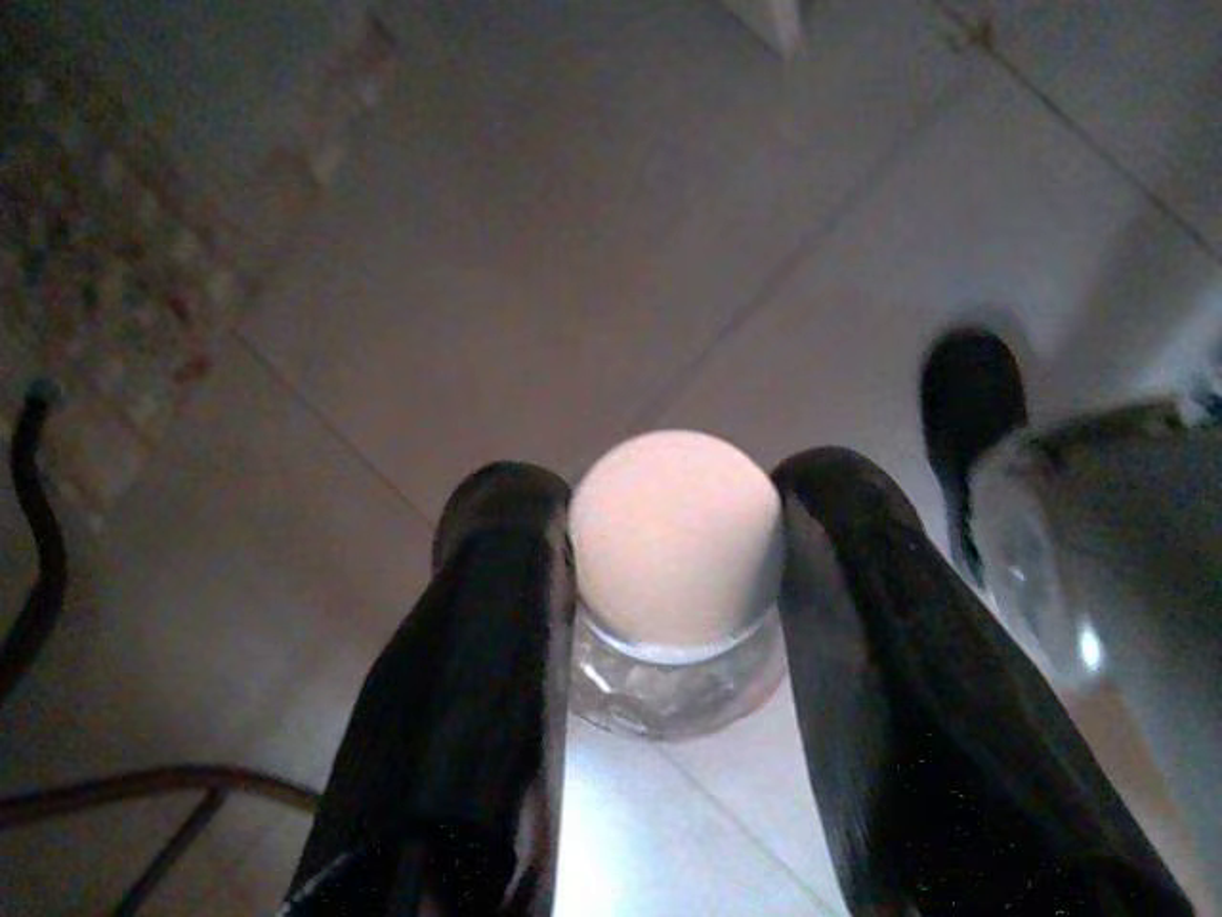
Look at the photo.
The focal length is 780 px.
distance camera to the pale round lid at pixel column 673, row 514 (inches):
3.5
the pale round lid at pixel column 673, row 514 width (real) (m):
0.025
